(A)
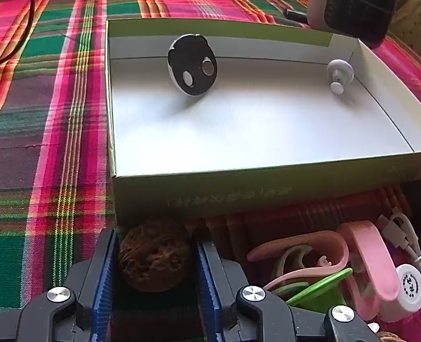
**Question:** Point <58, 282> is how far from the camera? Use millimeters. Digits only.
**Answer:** 111

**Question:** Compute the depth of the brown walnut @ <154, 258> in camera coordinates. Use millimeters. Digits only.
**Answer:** 105

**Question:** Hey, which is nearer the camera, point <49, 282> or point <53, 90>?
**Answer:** point <49, 282>

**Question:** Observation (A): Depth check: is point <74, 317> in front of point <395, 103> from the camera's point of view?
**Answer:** Yes.

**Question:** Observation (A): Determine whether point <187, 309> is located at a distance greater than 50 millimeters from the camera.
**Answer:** Yes.

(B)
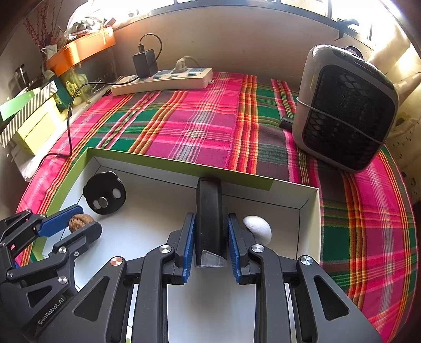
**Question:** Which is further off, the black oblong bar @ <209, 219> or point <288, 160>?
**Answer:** point <288, 160>

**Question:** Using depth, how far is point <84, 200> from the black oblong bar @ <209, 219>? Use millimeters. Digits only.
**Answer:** 155

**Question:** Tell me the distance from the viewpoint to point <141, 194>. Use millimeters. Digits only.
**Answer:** 152

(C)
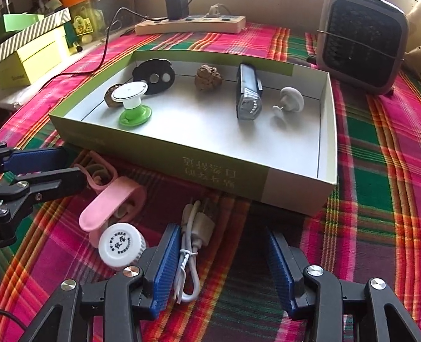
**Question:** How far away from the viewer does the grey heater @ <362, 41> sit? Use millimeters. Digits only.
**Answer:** 186

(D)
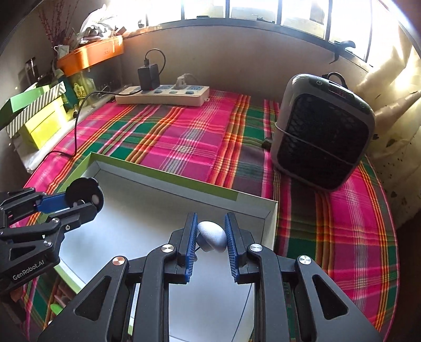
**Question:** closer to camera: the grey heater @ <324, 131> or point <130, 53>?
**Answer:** grey heater @ <324, 131>

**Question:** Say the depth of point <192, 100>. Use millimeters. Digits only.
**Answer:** 322

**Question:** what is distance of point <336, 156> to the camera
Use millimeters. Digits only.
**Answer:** 139

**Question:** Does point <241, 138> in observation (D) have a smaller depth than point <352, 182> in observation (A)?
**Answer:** No.

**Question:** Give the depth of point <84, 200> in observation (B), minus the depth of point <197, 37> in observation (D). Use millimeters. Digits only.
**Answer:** -192

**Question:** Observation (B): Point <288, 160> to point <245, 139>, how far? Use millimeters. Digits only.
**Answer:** 58

